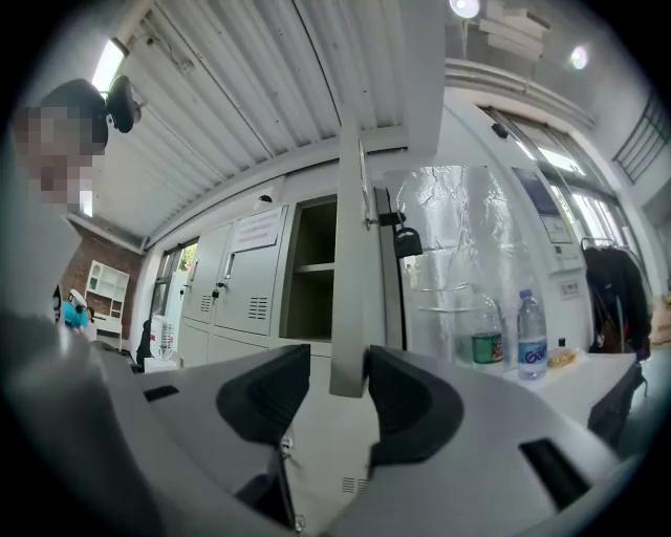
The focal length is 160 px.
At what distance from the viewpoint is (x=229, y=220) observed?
0.612m

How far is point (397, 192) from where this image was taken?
472mm

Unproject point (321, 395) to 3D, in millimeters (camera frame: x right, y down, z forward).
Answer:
(-36, 279, 291)

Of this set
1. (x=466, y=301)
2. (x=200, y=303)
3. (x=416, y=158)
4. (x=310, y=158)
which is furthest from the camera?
(x=310, y=158)

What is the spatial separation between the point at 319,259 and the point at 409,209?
368mm

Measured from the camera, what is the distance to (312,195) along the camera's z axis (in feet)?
1.628

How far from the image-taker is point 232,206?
1.486 metres

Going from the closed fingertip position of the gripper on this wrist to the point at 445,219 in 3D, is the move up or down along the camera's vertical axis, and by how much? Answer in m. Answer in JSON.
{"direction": "up", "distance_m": 0.195}

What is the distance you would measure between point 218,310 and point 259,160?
5.268 ft

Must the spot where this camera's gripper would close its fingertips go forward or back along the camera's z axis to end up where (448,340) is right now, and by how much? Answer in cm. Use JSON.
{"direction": "forward", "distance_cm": 20.1}

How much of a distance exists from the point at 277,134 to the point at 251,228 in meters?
1.224

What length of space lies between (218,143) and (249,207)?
748 millimetres

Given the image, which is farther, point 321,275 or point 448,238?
point 321,275

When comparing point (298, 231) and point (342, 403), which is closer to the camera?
point (342, 403)

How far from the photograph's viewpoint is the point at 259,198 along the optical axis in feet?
2.050

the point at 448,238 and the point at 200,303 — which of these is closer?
the point at 448,238

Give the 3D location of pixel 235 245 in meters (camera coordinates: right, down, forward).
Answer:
(-0.387, -0.086, 0.536)

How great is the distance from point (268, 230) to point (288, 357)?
500mm

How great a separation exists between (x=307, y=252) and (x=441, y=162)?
1.208 meters

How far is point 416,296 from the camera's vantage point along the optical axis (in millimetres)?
360

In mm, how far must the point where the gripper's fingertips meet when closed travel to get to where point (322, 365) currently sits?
265

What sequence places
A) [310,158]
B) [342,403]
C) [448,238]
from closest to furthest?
1. [342,403]
2. [448,238]
3. [310,158]

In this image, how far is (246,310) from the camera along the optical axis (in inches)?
16.82

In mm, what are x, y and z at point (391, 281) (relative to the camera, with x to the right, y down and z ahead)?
(118, 29, 337)

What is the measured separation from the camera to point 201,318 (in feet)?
1.587

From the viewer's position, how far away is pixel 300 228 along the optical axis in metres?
0.512

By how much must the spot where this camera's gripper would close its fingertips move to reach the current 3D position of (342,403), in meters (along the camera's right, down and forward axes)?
(0.017, 0.232, 0.169)
